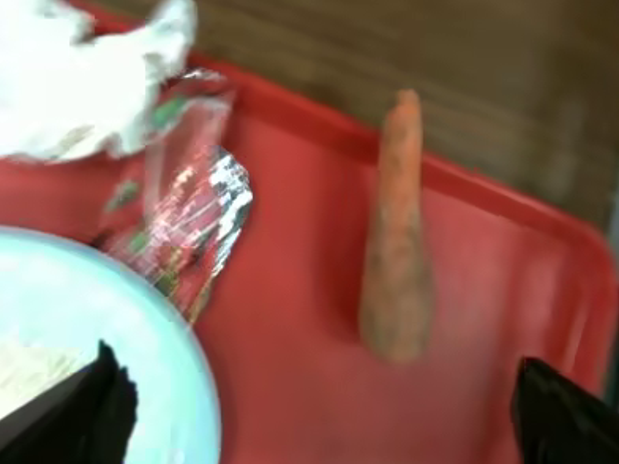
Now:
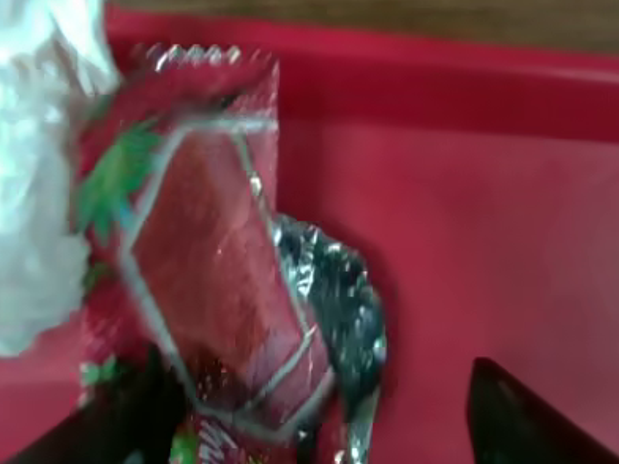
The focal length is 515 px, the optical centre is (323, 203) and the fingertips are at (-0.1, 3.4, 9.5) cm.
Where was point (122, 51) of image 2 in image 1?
[187, 64]
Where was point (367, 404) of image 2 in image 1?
[233, 235]
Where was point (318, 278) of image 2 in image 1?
[227, 175]
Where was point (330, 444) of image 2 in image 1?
[215, 251]
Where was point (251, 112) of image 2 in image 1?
[220, 102]
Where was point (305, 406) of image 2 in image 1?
[203, 231]
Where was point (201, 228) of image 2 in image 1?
[193, 139]
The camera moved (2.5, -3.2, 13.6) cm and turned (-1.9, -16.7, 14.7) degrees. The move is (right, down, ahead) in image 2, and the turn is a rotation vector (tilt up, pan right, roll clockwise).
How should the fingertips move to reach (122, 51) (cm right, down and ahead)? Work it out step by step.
Match in image 1: (187, 64)
Lens distortion: small
Corrected for the turn = (187, 64) rotated by (1.9, 16.7, -14.7) degrees = (306, 71)
Disparity in x = 306 − 122 = 184 px
Pixels from centre = 306 − 323 = -17 px
Depth = (focal length × move right − pixels from centre × move ahead) ÷ disparity = (515 × 2.5 − (-17) × 13.6) ÷ 184 = (1287.5 − (-231.2)) ÷ 184 = 1518.7 ÷ 184 = 8.3 cm
Right of the camera = (x − centre x) × depth ÷ focal length = (122 − 323) × 8.3 ÷ 515 = -3.2 cm
Down from the camera = (y − centre y) × depth ÷ focal length = (51 − 203) × 8.3 ÷ 515 = -2.4 cm
From the fingertips = (right, down, depth) − fingertips = (-3.2, -2.4, 8.3) − (-0.1, 3.4, 9.5) = (-3.1, -5.8, -1.2) cm
Between the fingers? no
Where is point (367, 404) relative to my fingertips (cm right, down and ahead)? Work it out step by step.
Match in image 1: (233, 235)
Lens distortion: small
Corrected for the turn = (233, 235) rotated by (1.9, 16.7, -14.7) degrees = (392, 220)
Disparity in y = 220 − 404 = -184 px
Pixels from centre = 220 − 203 = 17 px
Depth = (focal length × move down − pixels from centre × move ahead) ÷ disparity = (515 × (-3.2) − 17 × 13.6) ÷ (-184) = (-1648 − 231.2) ÷ (-184) = -1879.2 ÷ (-184) = 10.2 cm
Right of the camera = (x − centre x) × depth ÷ focal length = (367 − 323) × 10.2 ÷ 515 = 0.9 cm
Down from the camera = (y − centre y) × depth ÷ focal length = (404 − 203) × 10.2 ÷ 515 = 4.0 cm
From the fingertips = (right, down, depth) − fingertips = (0.9, 4.0, 10.2) − (-0.1, 3.4, 9.5) = (1.0, 0.6, 0.7) cm
Between the fingers? yes
